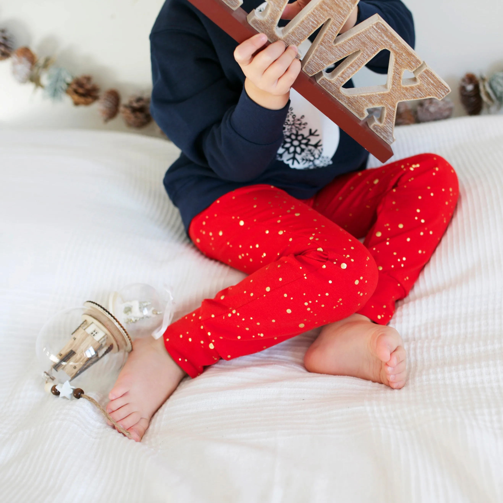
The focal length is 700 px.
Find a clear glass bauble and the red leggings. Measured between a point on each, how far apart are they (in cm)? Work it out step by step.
Clear glass bauble: at (83, 348), depth ≈ 85.3 cm
Red leggings: at (313, 256), depth ≈ 84.7 cm
Gap in the image plane ≈ 30.2 cm
Depth gap = 85.3 − 84.7 = 0.6 cm
Straight-line distance = √(gap in the image plane² + depth gap²) = √(30.2² + 0.6²) = 30.2 cm
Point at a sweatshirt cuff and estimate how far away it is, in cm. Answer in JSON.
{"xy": [258, 121], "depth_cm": 87.9}
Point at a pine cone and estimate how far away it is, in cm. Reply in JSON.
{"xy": [471, 94], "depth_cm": 124.0}
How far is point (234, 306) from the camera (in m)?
0.855
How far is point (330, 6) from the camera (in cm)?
74.2
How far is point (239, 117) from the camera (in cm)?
89.2
